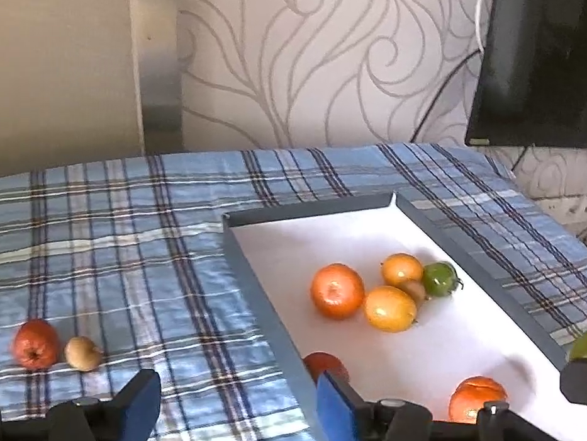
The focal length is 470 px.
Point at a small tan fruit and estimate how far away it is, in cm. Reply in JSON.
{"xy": [85, 357], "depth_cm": 29.8}
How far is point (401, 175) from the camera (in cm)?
53.9
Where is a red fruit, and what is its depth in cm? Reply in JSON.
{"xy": [36, 346], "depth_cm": 29.2}
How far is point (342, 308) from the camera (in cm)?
32.8
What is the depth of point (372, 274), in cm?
38.4
